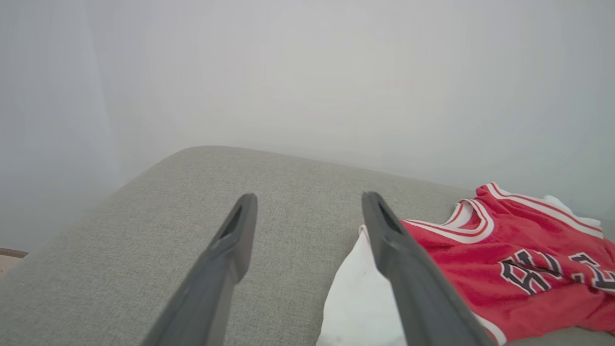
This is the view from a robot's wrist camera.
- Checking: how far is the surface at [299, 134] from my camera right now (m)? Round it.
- 0.65 m from the camera.
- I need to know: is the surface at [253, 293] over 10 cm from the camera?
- Yes.
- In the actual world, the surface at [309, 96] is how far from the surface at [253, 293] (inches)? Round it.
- approx 18 in
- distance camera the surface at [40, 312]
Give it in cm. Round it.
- The surface at [40, 312] sits about 21 cm away.
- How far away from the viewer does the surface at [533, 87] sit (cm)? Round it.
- 53 cm from the camera.
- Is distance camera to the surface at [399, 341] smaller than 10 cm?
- No.
